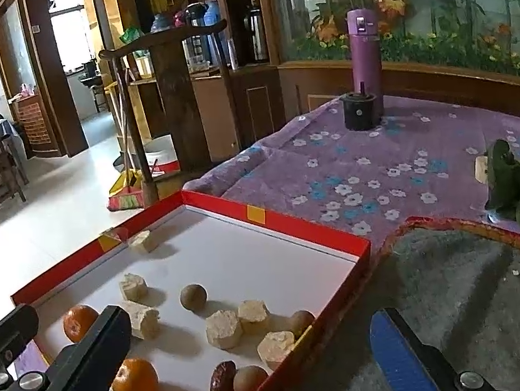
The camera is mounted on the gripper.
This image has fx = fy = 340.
Input: First claim: the purple bottle at pixel (361,21) is not nearer the camera than the pale chunk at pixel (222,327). Second claim: the pale chunk is not nearer the camera than the purple bottle at pixel (361,21). Which is mistaken, the first claim or the second claim?
Output: the second claim
Input: With x counting up from the image's left edge, would assigning the purple bottle at pixel (361,21)'s x to the pale chunk by mistake give an x that is too small or too large?
Output: too large
Input: From the camera's view, a person staring at the purple bottle at pixel (361,21) hears 'look at the pale chunk'. Which way do they turn, right or left?
Output: left
Input: To make the purple bottle at pixel (361,21) as far from the camera as the pale chunk, which way would the purple bottle at pixel (361,21) need to move, away from the camera or toward the camera?
Output: toward the camera
Input: If you slide a card upward over the picture from the bottom, which of the pale chunk or the purple bottle at pixel (361,21) disappears later?
Output: the purple bottle
Input: Scanning this photo from top to bottom, which of the purple bottle at pixel (361,21) or the pale chunk do you reach last?
Output: the pale chunk
